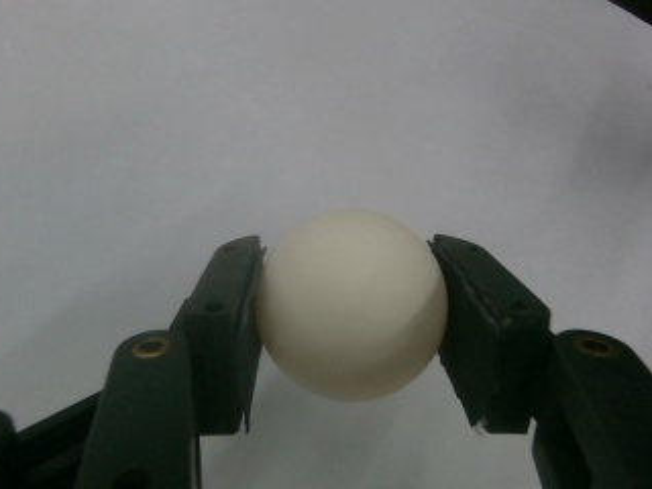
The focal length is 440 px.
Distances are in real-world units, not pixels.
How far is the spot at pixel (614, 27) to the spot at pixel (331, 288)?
About 0.376 meters.
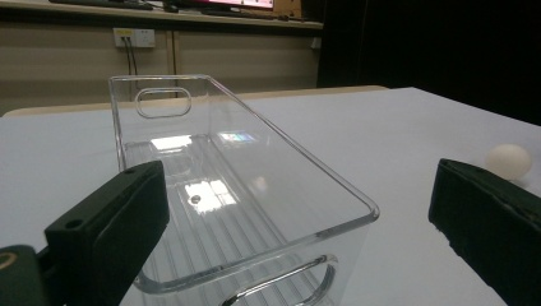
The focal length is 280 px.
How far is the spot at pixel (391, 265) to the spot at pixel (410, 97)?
About 0.493 meters.
